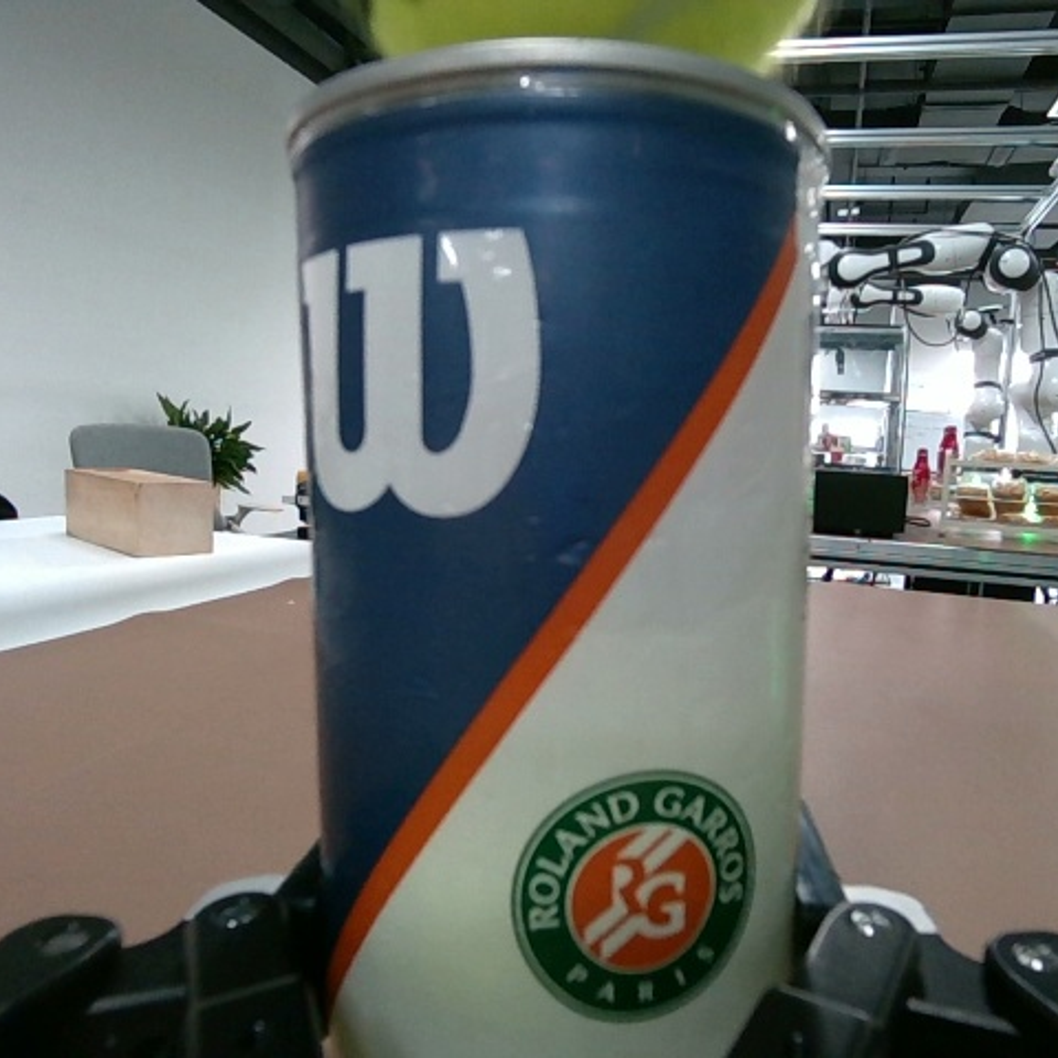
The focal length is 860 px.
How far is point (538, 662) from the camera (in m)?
0.087
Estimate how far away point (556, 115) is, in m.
0.080
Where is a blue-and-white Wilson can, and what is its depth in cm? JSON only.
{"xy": [554, 232], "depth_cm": 8.1}
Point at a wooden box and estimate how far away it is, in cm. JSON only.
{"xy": [133, 512], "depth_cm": 104.0}
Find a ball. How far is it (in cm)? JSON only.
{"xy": [737, 38], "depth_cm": 9.8}
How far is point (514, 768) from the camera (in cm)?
8.8
